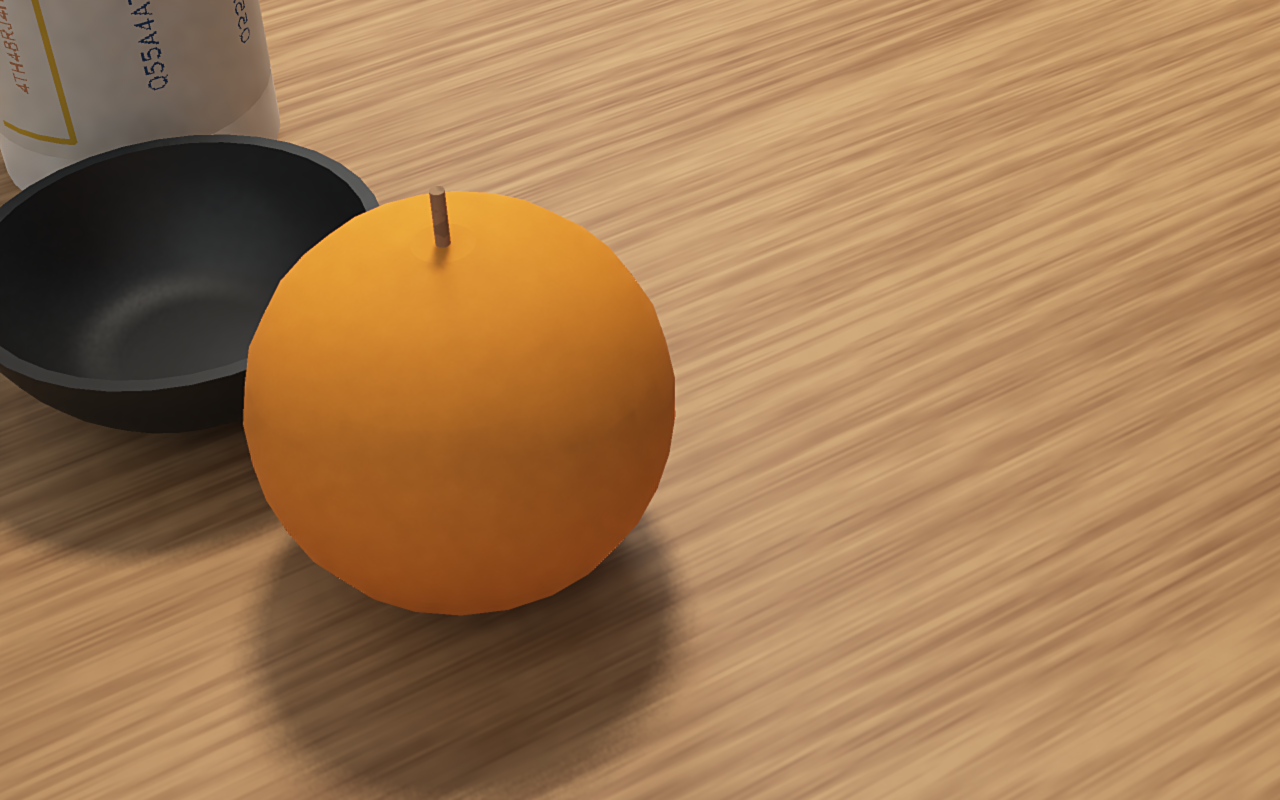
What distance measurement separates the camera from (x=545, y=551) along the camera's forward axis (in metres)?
0.282

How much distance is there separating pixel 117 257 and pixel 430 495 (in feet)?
0.459

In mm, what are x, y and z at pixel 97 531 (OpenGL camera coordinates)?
(-102, -25, -331)

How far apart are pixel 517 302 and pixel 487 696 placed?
0.070 meters

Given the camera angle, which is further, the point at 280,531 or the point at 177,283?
the point at 177,283

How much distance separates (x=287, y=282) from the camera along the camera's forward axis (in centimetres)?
29.2

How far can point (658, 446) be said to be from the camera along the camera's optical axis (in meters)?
0.293

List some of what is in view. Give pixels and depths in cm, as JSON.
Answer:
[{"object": "bowl", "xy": [159, 273], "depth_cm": 38.0}]

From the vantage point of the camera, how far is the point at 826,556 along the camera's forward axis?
1.056 ft

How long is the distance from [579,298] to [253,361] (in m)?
0.056

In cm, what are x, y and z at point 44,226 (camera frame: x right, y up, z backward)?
(-12.4, 3.6, -36.7)

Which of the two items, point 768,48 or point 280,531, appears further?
point 768,48

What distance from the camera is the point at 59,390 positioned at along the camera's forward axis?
1.050 ft

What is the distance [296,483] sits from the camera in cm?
28.0

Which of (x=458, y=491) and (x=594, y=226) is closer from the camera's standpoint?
(x=458, y=491)

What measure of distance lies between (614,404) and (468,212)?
0.135ft

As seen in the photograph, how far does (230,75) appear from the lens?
0.402 metres

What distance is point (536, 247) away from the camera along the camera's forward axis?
284 millimetres
